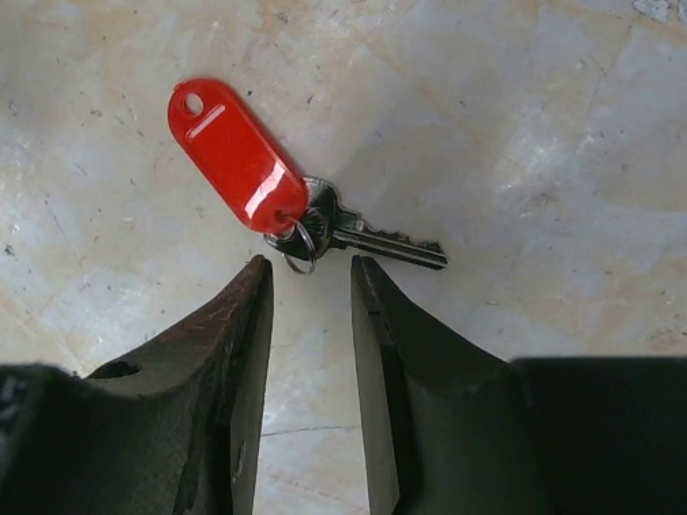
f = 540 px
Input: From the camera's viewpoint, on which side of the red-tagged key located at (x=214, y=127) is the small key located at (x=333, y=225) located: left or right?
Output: right
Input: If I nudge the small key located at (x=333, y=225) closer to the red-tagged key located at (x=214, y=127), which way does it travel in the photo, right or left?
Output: left
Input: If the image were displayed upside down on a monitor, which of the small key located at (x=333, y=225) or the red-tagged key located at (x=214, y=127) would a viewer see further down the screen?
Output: the red-tagged key
